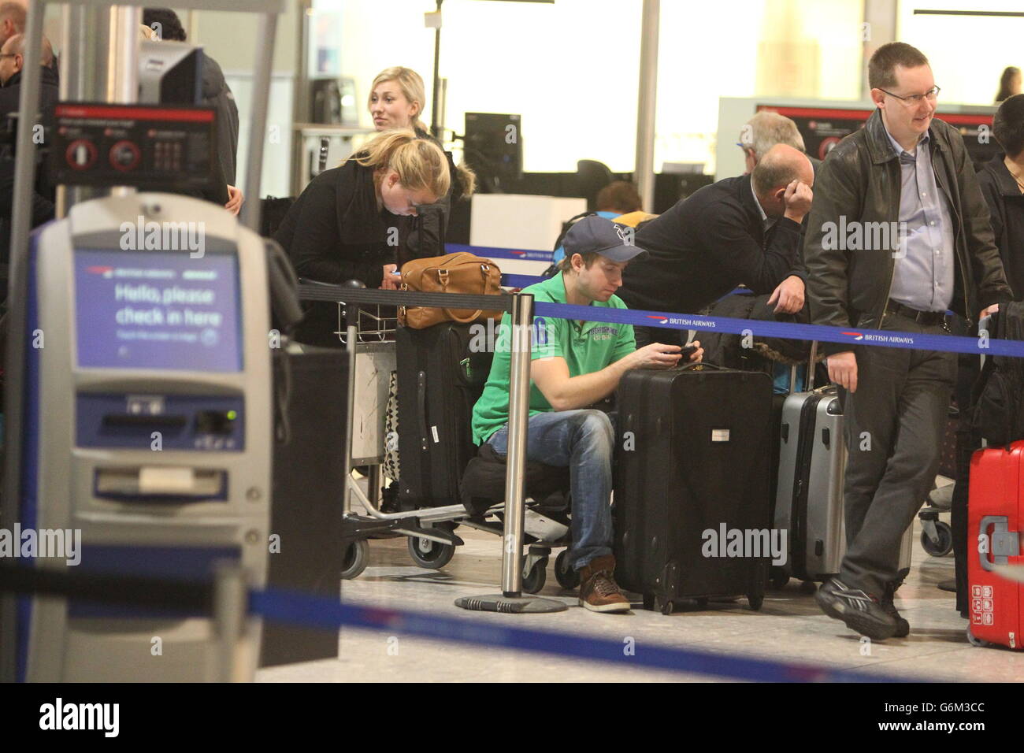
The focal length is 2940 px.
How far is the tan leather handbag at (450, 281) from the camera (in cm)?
1011.5
